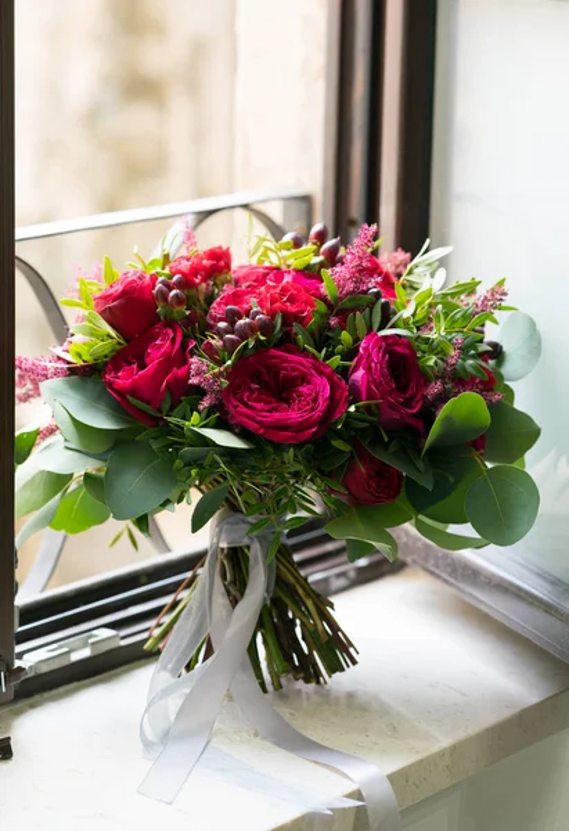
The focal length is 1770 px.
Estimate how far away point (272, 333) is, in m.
1.19
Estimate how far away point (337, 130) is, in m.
1.53
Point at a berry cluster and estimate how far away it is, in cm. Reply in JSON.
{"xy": [242, 327], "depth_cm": 118.1}
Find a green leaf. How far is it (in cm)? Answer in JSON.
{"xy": [87, 402], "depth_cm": 121.1}
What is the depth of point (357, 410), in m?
1.20
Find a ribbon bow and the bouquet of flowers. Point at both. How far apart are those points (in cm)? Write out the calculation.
Ribbon bow: pixel (233, 673), depth ≈ 128.7 cm
Bouquet of flowers: pixel (285, 416), depth ≈ 115.7 cm
Gap across the image ≈ 19.1 cm
Depth gap = 128.7 - 115.7 = 13.0 cm
Total distance = √(gap across the image² + depth gap²) = √(19.1² + 13.0²) = 23.1 cm
